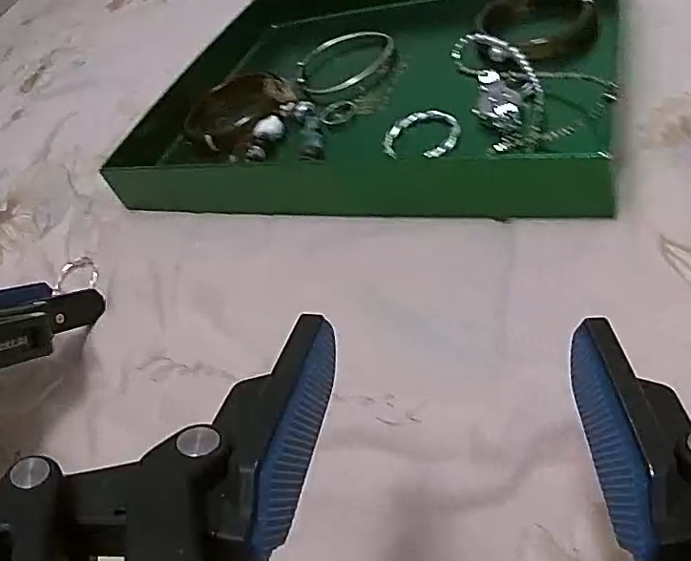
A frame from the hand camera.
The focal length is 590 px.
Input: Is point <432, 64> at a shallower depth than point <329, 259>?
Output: nope
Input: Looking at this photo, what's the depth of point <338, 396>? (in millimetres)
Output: 219 mm.
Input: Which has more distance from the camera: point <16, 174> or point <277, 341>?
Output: The more distant is point <16, 174>.
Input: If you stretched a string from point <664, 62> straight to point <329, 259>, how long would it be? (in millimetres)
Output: The distance is about 193 mm.
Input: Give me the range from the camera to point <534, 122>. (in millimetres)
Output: Looks like 265 mm.
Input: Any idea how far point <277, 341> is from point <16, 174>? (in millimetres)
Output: Best guess: 387 mm.
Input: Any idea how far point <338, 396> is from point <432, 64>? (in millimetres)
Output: I'd say 217 mm.
